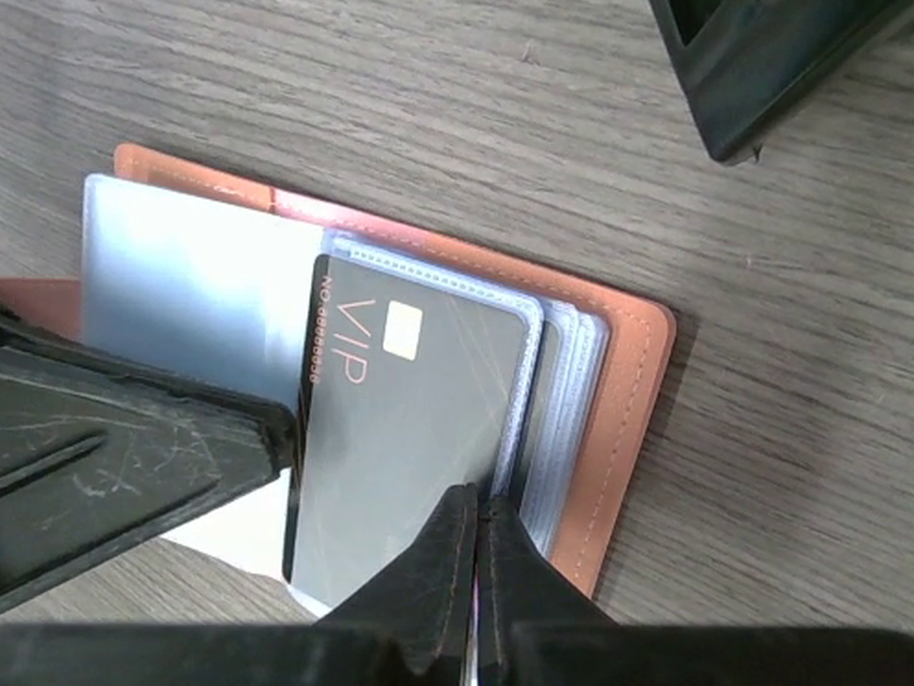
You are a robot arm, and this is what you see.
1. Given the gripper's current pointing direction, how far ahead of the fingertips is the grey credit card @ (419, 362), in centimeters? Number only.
2.5
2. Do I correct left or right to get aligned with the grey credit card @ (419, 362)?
left
